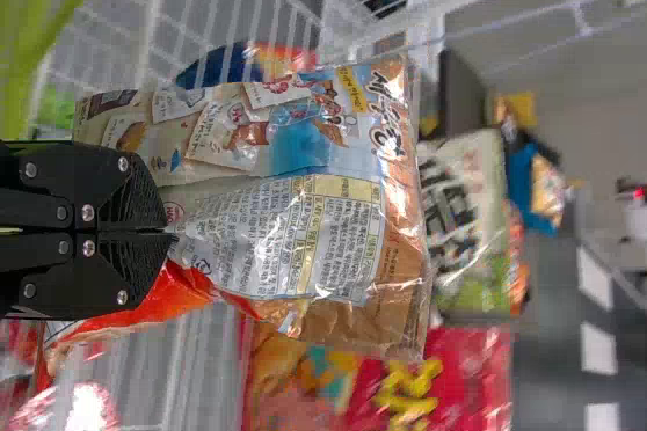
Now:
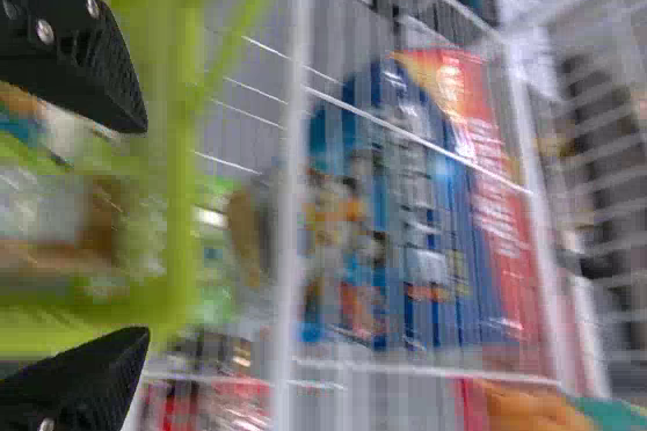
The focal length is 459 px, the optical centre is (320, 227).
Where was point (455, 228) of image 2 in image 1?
hidden
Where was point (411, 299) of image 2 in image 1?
hidden
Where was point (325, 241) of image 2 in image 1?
hidden
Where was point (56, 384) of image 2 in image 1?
on the gripper
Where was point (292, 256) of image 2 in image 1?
hidden
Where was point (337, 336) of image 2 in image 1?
hidden
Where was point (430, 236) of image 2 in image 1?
hidden
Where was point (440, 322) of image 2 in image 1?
hidden
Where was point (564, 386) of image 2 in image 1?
hidden
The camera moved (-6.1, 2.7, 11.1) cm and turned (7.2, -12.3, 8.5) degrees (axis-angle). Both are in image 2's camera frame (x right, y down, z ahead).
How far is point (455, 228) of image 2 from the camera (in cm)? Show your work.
Same point in image 1: hidden, so can't triangulate
Depth ≈ 38.4 cm
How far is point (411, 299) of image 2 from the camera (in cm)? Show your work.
Same point in image 1: hidden, so can't triangulate
Depth ≈ 37.5 cm
